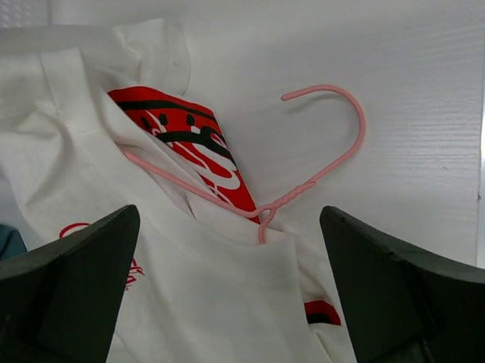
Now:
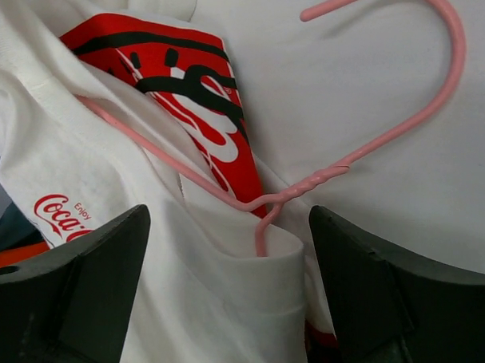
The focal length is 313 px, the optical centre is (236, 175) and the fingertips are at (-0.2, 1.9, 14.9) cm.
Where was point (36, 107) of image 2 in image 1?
[70, 150]
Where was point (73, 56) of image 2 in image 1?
[121, 113]
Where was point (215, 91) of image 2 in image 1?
[220, 143]
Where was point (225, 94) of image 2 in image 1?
[225, 146]
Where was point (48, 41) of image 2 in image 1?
[104, 101]
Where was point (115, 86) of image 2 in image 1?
[149, 135]
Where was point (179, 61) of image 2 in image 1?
[195, 122]
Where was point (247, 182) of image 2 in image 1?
[246, 202]
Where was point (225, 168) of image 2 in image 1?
[230, 193]
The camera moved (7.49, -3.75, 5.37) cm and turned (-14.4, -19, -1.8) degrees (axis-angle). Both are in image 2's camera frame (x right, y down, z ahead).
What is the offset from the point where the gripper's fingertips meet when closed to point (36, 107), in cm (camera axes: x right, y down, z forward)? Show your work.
Match in image 1: (70, 150)
Lens distortion: small
With the camera's turn undone = (70, 150) rotated by (14.4, 19, 1.8) degrees = (184, 71)
Parallax in x = 184 − 36 = 148 px
Pixels from centre = 184 − 236 = -52 px
Depth = (focal length × move right − pixels from centre × move ahead) ÷ parallax = (313 × 7.49 − (-52) × 5.37) ÷ 148 = (2344.37 − (-279.24)) ÷ 148 = 2623.61 ÷ 148 = 17.7 cm
Right of the camera ≈ -11.5 cm
Down from the camera ≈ -3.9 cm
Offset = (right, down, depth) − fingertips = (-11.5, -3.9, 17.7) − (-0.2, 1.9, 14.9) = (-11.3, -5.8, 2.8) cm
Between the fingers? no
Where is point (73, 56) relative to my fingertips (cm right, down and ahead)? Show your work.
Match in image 1: (121, 113)
Lens distortion: small
With the camera's turn undone = (121, 113) rotated by (14.4, 19, 1.8) degrees = (229, 29)
Parallax in x = 229 − 73 = 156 px
Pixels from centre = 229 − 236 = -7 px
Depth = (focal length × move right − pixels from centre × move ahead) ÷ parallax = (313 × 7.49 − (-7) × 5.37) ÷ 156 = (2344.37 − (-37.59)) ÷ 156 = 2381.96 ÷ 156 = 15.3 cm
Right of the camera ≈ -8.1 cm
Down from the camera ≈ -5.9 cm
Offset = (right, down, depth) − fingertips = (-8.1, -5.9, 15.3) − (-0.2, 1.9, 14.9) = (-7.9, -7.8, 0.4) cm
Between the fingers? no
